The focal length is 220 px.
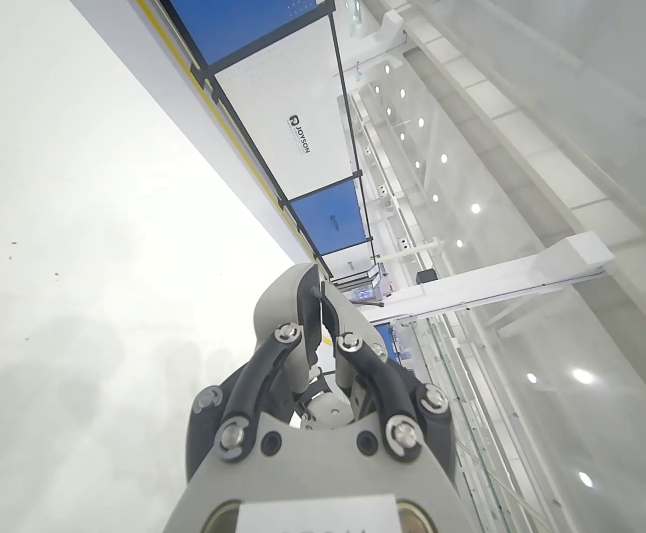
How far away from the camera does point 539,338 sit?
305.1 cm

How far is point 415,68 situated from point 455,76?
1354 mm

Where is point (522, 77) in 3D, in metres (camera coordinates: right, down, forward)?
(2.617, -2.465, 2.835)

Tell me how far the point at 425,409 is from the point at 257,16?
1987 mm

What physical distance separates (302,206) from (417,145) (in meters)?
3.403

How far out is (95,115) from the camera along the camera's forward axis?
22.3 cm

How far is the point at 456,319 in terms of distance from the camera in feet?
14.197

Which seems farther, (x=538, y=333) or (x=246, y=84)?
(x=538, y=333)

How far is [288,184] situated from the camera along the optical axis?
84.64 inches

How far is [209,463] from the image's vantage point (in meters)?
0.056

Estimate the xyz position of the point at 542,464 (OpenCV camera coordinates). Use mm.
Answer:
(3226, 2746, 3171)

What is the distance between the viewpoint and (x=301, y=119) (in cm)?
170.7

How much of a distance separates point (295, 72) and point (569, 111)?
3094 mm

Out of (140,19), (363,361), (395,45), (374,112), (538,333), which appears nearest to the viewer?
(363,361)

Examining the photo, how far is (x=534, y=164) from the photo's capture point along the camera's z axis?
2.584 m

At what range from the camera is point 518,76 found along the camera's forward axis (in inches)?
113.26

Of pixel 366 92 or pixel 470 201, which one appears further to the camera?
pixel 366 92

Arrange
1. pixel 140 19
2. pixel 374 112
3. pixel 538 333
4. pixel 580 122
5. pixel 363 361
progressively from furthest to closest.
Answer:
pixel 374 112
pixel 538 333
pixel 580 122
pixel 140 19
pixel 363 361

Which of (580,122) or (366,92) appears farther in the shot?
(366,92)

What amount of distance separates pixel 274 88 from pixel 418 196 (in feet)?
12.797

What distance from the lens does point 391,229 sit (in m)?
4.423

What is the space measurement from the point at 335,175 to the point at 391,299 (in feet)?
6.241

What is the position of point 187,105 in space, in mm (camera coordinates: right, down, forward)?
(-777, -1011, 1360)
